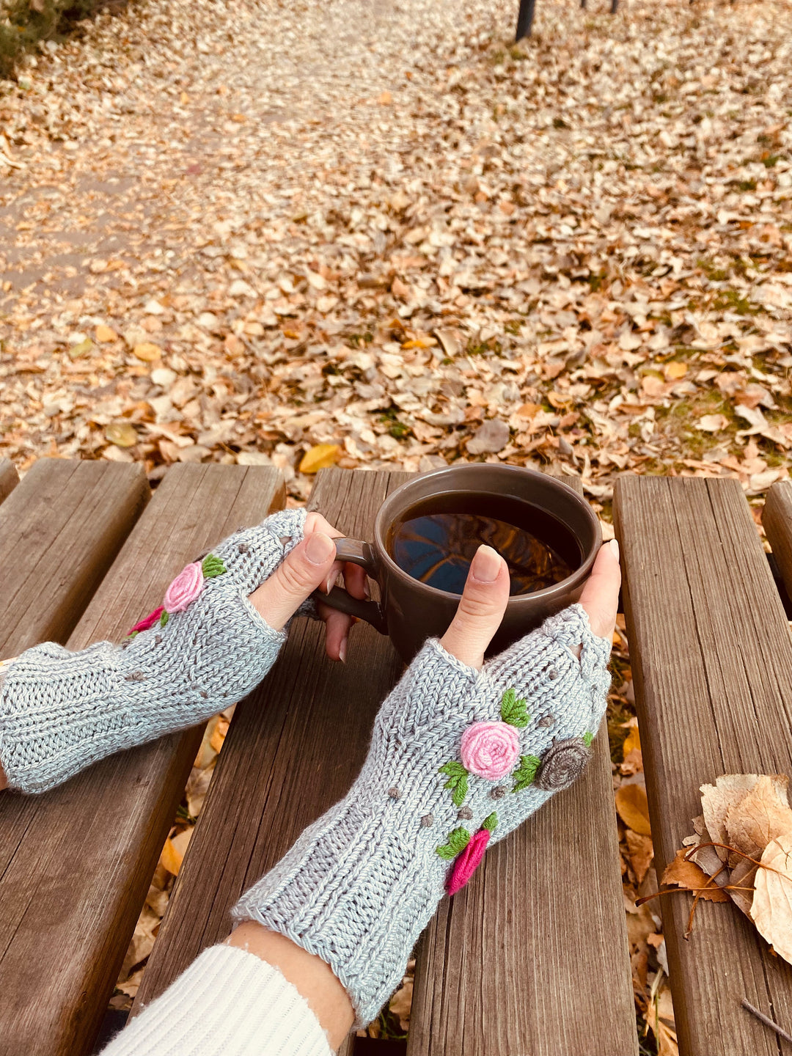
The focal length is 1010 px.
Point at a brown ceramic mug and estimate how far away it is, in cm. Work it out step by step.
Position in the image: (473, 496)
Opposite edges: (321, 600), (592, 509)
Apparent size = sqrt((592 - 321)^2 + (600 - 509)^2) = 286 px
True size: about 13.1 cm
Depth = focal length * true size / apparent size = 1010 * 13.1 / 286 = 46.3 cm
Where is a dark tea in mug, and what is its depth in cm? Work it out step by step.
Position in the image: (475, 523)
Opposite edges: (389, 534), (578, 549)
Apparent size = sqrt((578 - 389)^2 + (549 - 534)^2) = 190 px
True size: about 9.0 cm
Depth = focal length * true size / apparent size = 1010 * 9.0 / 190 = 47.8 cm
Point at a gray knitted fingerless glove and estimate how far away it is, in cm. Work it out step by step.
Position in the image: (436, 798)
Opposite edges: (306, 947), (585, 614)
Apparent size = sqrt((585 - 306)^2 + (947 - 614)^2) = 434 px
True size: about 18.5 cm
Depth = focal length * true size / apparent size = 1010 * 18.5 / 434 = 43.1 cm
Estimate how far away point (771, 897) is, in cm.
41.5
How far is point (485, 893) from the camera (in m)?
0.435
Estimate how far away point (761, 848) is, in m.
0.427
